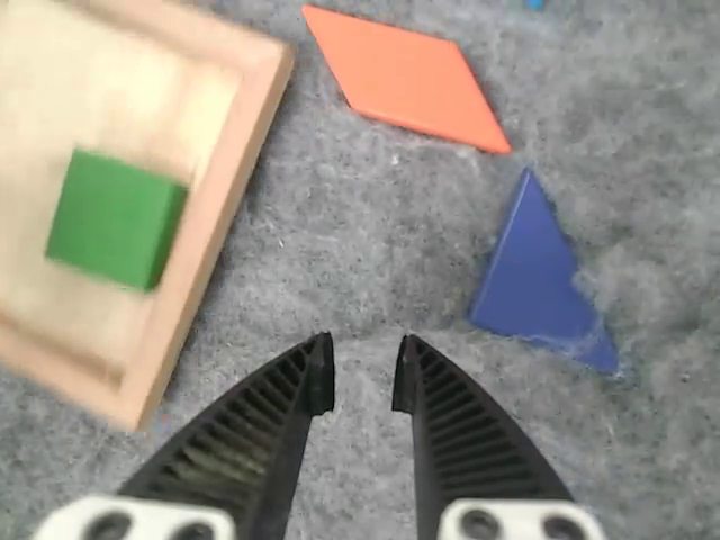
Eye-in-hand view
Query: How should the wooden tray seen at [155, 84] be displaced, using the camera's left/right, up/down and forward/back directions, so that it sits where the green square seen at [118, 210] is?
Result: 1.0 cm to the left, 4.1 cm down, 0.4 cm back.
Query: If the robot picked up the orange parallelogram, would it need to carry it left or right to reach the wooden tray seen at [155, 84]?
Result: Left.
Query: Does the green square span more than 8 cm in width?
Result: No.
